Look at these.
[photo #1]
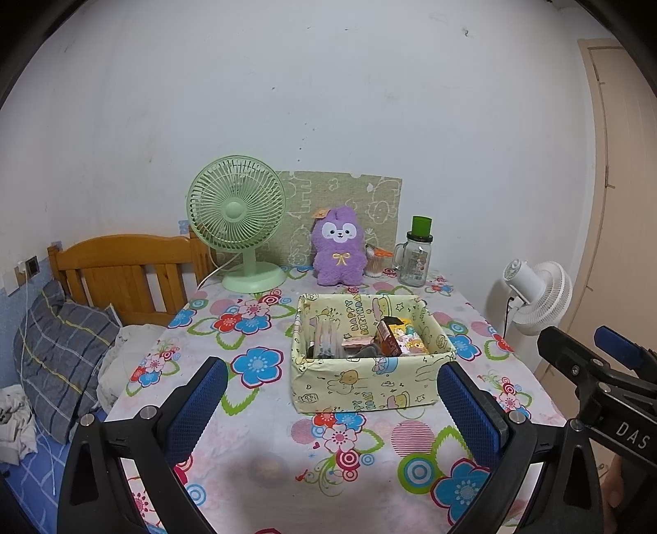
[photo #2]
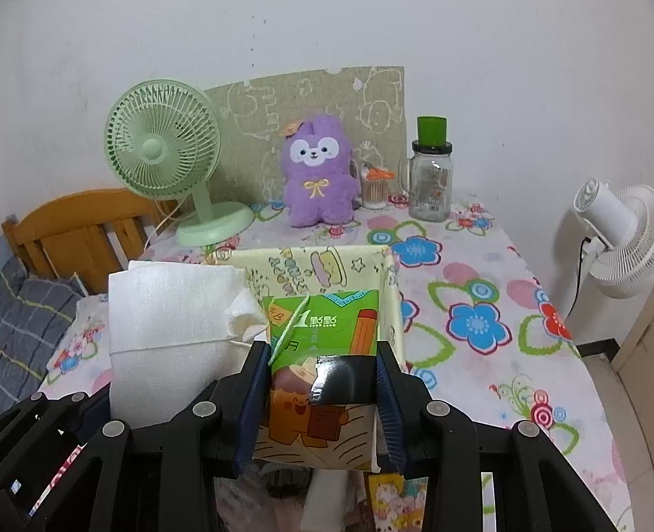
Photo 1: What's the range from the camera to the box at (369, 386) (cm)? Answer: 27.3 cm
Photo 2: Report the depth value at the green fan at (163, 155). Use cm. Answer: 41.3 cm
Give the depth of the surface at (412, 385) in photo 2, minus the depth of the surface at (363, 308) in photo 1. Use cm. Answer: -31.0 cm
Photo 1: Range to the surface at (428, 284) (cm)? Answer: 68.3 cm
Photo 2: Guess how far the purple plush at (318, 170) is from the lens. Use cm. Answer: 53.2 cm
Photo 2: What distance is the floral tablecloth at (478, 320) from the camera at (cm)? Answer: 33.0 cm
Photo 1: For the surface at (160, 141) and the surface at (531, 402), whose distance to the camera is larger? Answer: the surface at (160, 141)
